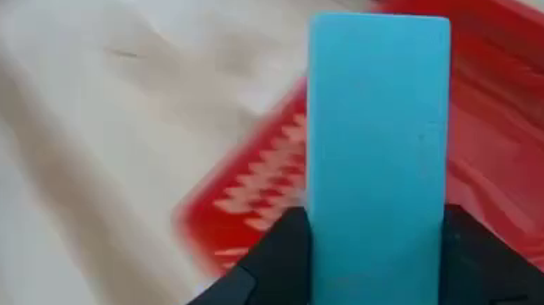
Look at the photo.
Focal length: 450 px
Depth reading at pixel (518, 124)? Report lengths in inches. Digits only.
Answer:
7.7
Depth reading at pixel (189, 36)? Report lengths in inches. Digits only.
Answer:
12.4
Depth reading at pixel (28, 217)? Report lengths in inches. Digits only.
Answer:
12.3
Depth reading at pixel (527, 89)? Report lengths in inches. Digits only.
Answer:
7.8
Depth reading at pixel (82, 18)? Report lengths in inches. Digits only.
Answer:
14.8
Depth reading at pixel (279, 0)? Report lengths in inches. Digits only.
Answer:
11.5
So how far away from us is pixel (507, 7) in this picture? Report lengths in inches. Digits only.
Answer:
6.8
